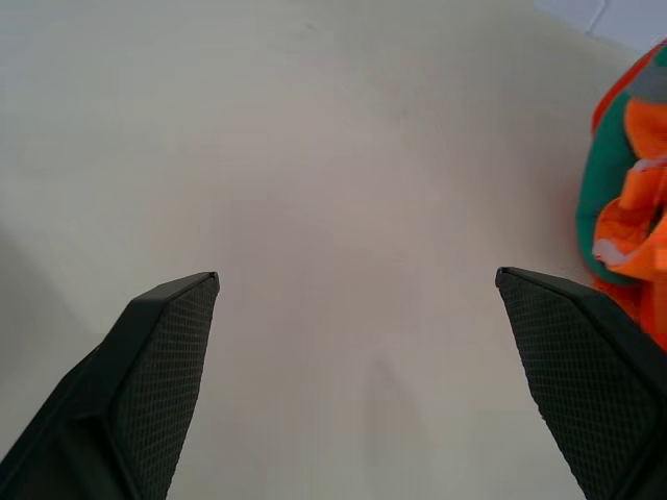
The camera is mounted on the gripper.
**Question:** Which is closer to where the photo was taken from, the surface at (183, 418) or the backpack located at (626, 209)?
**Answer:** That's the surface at (183, 418).

**Question:** What's the camera's distance to the surface at (137, 426)?
**Answer:** I'd say 6.1 centimeters.

**Question:** Is the surface at (636, 273) more distant from the camera than 10 centimeters?
**Answer:** yes

**Question:** Of the surface at (646, 68) and the surface at (183, 338), which is a longer way from the camera?
**Answer:** The surface at (646, 68) is further away.

**Question:** Is the surface at (603, 249) or is the surface at (550, 325) the farther one from the camera?
**Answer:** The surface at (603, 249) lies farther out.

